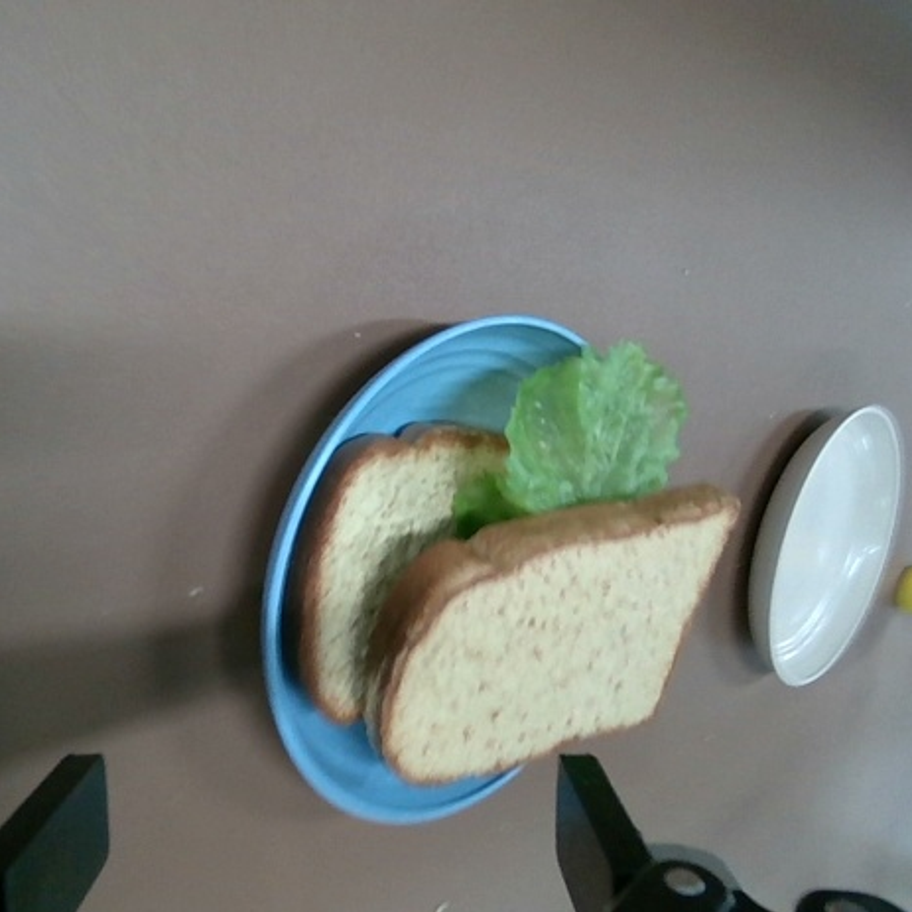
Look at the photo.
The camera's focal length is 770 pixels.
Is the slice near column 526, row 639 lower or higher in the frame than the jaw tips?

The slice near column 526, row 639 is higher in the frame.

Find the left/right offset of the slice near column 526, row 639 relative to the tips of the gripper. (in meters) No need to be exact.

Approximately 0.06 meters to the right.

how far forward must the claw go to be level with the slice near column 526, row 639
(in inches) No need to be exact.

The slice near column 526, row 639 is 4 inches ahead.

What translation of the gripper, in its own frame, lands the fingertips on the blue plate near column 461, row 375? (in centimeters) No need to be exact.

It's 4 centimeters to the right, 9 centimeters up and 12 centimeters forward in the gripper's frame.

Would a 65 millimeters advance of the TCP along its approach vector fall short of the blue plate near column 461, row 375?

Yes

